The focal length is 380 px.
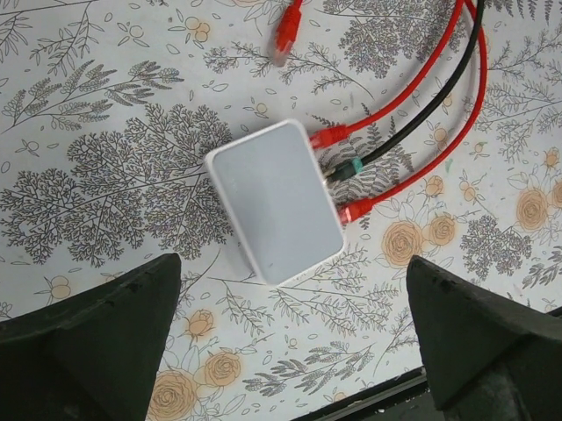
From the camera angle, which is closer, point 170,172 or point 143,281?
point 143,281

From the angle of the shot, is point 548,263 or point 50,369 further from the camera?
point 548,263

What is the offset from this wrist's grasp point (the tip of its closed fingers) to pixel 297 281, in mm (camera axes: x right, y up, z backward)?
(9, -35, -141)

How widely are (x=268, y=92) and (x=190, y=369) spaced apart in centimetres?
20.8

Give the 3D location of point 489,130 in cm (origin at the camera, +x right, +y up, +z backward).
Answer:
(18.8, 7.2, -33.2)

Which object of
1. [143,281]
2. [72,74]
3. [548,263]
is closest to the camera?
[143,281]

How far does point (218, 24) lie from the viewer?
0.263 metres

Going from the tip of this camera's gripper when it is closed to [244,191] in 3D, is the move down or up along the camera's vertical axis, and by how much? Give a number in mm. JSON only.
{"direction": "up", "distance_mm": 33}

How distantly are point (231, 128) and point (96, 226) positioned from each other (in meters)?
0.112

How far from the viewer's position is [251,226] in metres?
0.254

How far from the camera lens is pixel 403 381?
0.324 meters

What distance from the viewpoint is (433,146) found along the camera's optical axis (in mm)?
317

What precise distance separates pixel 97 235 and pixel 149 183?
0.048m

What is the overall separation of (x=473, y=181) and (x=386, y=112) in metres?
0.109

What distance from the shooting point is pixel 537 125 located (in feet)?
1.139

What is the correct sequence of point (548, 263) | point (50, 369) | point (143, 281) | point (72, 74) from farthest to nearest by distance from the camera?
point (548, 263) > point (72, 74) > point (143, 281) > point (50, 369)

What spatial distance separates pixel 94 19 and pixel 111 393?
0.234m

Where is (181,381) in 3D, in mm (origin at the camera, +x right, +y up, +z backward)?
(-71, -123, -272)

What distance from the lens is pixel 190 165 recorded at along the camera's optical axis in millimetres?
264

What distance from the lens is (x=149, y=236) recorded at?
0.852ft

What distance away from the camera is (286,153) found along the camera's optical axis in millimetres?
254

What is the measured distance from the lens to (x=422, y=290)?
0.413 feet

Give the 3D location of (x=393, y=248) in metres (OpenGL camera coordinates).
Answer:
(0.095, -0.032, -0.312)

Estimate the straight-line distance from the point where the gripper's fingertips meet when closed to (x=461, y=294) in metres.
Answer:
0.067

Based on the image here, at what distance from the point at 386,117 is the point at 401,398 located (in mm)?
243

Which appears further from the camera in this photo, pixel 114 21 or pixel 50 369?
pixel 114 21

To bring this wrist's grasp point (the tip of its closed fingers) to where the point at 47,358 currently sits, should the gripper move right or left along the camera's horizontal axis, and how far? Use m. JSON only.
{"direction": "left", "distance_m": 0.048}
